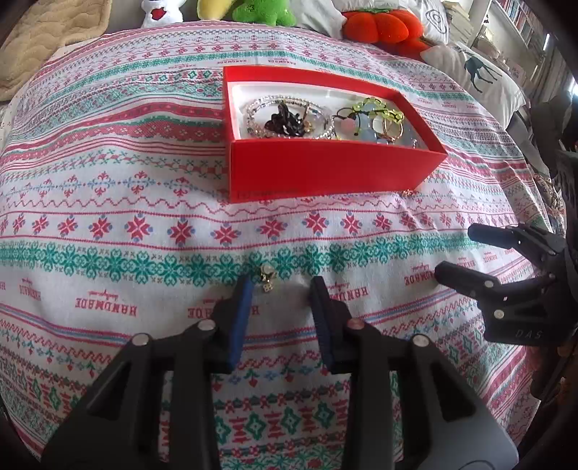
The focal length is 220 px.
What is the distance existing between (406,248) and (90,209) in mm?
227

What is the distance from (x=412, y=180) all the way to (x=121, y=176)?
233mm

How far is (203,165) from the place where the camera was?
0.16 m

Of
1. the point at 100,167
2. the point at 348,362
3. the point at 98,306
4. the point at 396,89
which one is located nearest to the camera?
the point at 348,362

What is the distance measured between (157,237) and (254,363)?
0.09 metres

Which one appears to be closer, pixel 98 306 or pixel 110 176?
pixel 98 306

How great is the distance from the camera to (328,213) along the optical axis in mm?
152

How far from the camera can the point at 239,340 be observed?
78 mm

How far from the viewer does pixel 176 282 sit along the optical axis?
0.11 m

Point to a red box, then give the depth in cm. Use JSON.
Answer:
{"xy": [325, 170], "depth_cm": 13.9}

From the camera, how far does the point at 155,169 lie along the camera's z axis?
13.6cm

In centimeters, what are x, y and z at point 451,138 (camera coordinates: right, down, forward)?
(30.9, -16.2, 28.9)

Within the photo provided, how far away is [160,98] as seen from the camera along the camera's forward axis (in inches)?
6.58

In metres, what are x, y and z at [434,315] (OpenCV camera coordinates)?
(0.113, 0.064, 0.126)

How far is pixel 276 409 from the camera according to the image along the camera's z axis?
0.09m

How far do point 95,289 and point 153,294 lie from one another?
0.126ft

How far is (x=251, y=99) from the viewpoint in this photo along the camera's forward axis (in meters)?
0.15

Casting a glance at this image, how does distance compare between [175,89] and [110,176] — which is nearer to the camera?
[110,176]
